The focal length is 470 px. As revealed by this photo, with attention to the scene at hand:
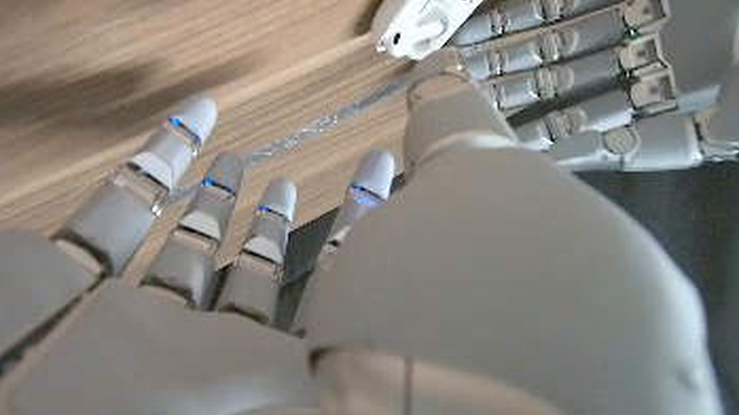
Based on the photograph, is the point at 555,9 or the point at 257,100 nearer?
the point at 257,100

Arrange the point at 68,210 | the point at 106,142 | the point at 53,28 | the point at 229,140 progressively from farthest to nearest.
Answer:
the point at 229,140
the point at 68,210
the point at 106,142
the point at 53,28

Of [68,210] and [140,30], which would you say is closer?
[140,30]

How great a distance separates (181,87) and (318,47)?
7.6 centimetres

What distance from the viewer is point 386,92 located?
0.349 meters

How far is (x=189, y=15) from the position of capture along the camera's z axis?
16.8 cm

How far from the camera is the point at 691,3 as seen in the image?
27.2 cm

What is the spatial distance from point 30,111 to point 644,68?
0.995 ft

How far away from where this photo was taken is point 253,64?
0.724 ft

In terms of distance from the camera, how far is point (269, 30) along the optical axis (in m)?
0.206

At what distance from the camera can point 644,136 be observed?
10.03 inches

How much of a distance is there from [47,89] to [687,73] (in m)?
0.301

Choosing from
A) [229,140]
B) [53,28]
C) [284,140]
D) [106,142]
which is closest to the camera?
[53,28]

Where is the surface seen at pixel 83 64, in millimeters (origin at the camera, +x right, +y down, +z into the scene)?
(-105, -49, 156)

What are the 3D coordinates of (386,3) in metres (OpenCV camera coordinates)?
(0.006, -0.094, 0.241)

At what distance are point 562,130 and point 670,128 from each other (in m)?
0.052

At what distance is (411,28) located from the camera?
10.08 inches

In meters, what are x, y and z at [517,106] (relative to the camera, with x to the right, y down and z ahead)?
(0.084, -0.056, 0.305)

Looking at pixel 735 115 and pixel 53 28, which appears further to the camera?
pixel 735 115

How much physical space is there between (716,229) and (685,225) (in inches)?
1.90

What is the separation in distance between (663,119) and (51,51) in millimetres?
268

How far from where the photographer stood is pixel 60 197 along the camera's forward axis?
0.218 metres

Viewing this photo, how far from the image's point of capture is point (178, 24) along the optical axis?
16.8cm
